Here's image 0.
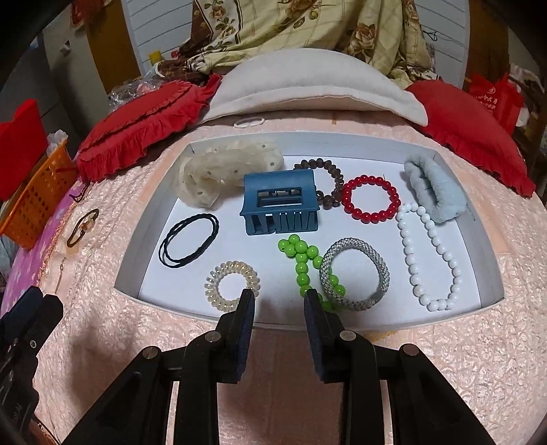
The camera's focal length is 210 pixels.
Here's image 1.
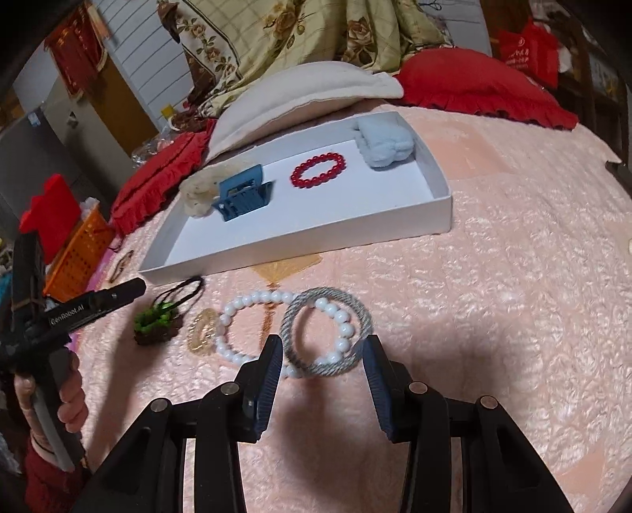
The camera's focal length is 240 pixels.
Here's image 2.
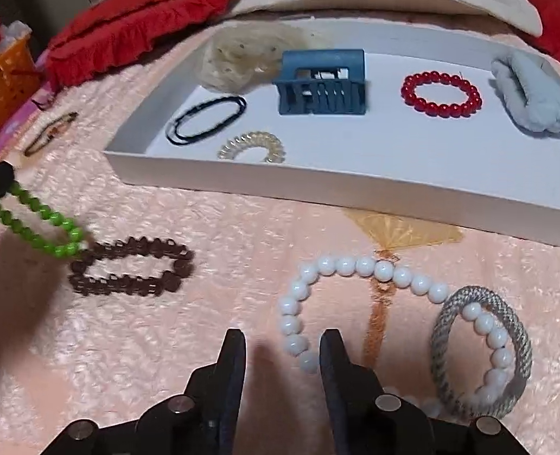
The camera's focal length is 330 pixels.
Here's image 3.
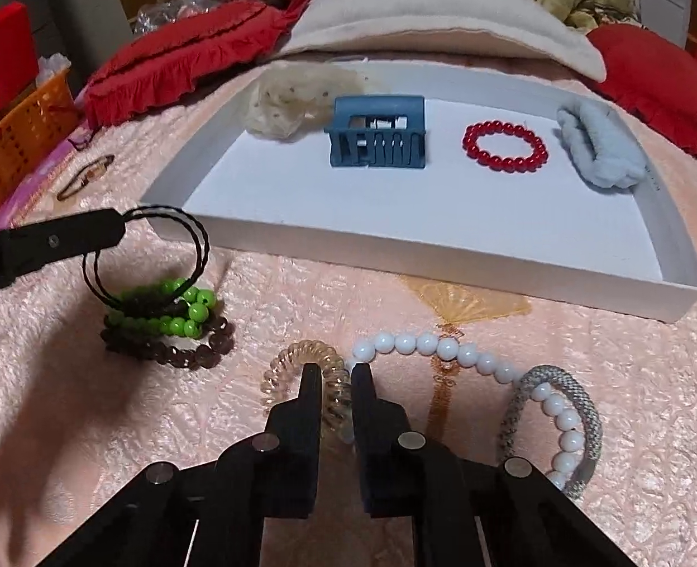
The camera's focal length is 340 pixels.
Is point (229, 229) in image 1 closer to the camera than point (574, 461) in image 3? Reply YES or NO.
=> NO
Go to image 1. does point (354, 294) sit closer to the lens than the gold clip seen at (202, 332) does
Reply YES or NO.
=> YES
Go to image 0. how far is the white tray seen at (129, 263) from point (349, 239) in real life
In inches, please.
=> roughly 7.7 in
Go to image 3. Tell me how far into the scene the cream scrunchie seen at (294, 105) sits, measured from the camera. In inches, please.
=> roughly 8.9 in
